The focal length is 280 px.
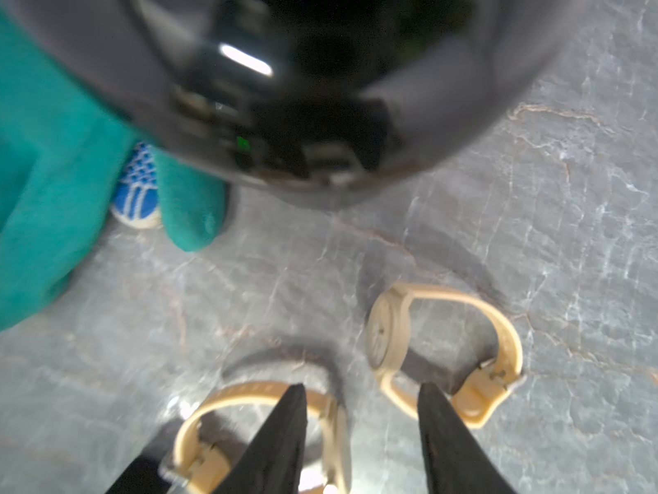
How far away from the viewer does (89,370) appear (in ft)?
0.456

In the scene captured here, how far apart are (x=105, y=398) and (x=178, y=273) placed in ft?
0.202

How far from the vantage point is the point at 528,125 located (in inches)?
5.44

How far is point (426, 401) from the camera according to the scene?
0.085 m

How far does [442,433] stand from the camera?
0.070 metres

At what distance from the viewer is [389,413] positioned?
0.454 feet

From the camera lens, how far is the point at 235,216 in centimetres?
13.9

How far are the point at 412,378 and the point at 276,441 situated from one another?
0.090m

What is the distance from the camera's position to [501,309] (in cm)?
13.8

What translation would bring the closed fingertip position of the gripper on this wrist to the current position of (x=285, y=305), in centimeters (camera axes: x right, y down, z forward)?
(-3.1, -2.3, 4.3)

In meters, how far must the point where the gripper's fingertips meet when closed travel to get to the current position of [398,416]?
0.059

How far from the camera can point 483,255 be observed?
0.138m

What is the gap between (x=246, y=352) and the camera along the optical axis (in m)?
0.139

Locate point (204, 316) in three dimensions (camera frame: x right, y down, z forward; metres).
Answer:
(-0.058, 0.031, 0.139)

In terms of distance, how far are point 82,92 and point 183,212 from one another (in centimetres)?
5.8

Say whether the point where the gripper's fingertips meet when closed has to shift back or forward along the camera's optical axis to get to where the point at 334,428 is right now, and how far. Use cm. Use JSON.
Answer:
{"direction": "forward", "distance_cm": 1.8}

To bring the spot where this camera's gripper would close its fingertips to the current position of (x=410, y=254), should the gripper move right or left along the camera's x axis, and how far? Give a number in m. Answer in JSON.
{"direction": "right", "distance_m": 0.032}

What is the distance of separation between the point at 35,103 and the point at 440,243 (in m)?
0.182

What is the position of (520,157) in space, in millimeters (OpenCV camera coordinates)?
(103, -45, 138)

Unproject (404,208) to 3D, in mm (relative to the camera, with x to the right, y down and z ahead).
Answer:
(39, -18, 138)

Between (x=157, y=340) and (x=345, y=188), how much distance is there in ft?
0.364

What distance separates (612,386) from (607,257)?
0.067 meters
